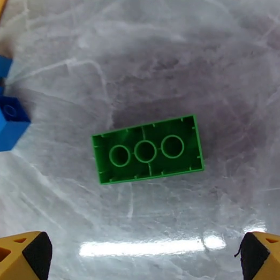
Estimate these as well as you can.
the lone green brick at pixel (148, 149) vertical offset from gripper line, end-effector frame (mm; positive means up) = 17
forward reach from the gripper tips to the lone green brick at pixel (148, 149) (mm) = 56
